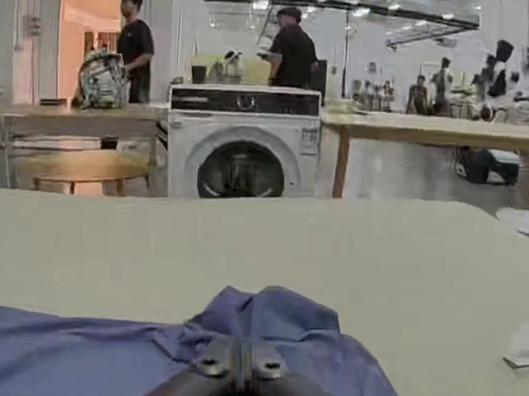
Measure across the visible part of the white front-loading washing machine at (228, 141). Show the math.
Actual size ~ 58.5 cm
Edges: (168, 141), (319, 141)
Apparent size = 319 - 168 = 151 px
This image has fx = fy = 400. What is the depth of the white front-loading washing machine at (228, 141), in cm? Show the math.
Distance = focal length * actual size / apparent size = 400 * 58.5 / 151 = 155.0 cm
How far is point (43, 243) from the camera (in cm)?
68.8
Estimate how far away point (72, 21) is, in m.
6.306
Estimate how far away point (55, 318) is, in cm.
45.9
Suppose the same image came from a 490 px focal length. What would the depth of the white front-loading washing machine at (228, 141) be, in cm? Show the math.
Distance = focal length * actual size / apparent size = 490 * 58.5 / 151 = 189.8 cm
